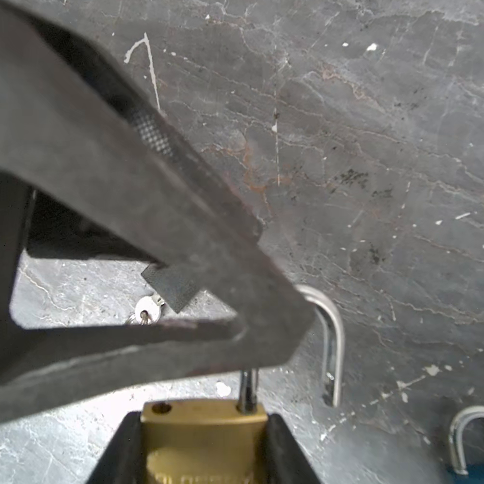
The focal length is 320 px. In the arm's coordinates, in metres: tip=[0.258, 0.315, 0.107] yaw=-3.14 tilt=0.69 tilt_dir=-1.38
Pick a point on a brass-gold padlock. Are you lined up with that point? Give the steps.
Brass-gold padlock: pixel (202, 440)
Where the gripper would land if it went straight down: (199, 428)
Gap right in the picture ≈ 0.003 m
Gap up in the picture ≈ 0.000 m
Picture right, in the arm's axes = (cos(yaw), sin(yaw)) = (cos(-3.14), sin(-3.14)) = (-1.000, -0.002)
Picture up, in the arm's axes = (-sin(yaw), cos(yaw)) = (0.002, -1.000)
Move = gap right * picture right + gap up * picture up = 0.003 * (-1.000, -0.002) + 0.000 * (0.002, -1.000) = (-0.003, 0.000) m
Target = tip + move = (0.258, 0.315) + (-0.003, 0.000) = (0.255, 0.315) m
Distance to move = sqrt((-0.003)^2 + 0.000^2) = 0.003 m
Lined up (within 0.02 m)? 0.003 < 0.02, so yes
